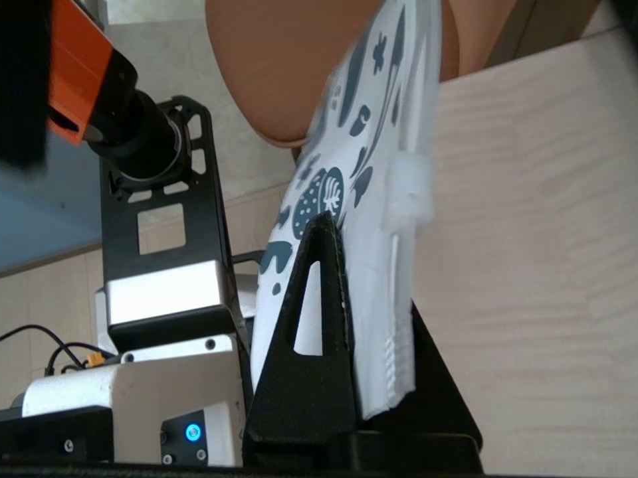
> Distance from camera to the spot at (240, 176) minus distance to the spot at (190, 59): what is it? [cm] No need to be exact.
approximately -22cm
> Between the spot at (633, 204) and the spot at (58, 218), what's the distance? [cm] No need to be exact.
approximately 121cm
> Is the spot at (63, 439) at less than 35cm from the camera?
yes
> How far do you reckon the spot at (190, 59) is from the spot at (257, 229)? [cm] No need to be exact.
approximately 75cm
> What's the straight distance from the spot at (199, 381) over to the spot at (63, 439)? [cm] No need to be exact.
approximately 16cm
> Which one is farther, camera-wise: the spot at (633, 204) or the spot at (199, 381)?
the spot at (199, 381)
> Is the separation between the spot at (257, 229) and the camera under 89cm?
no
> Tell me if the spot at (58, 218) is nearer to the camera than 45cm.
no
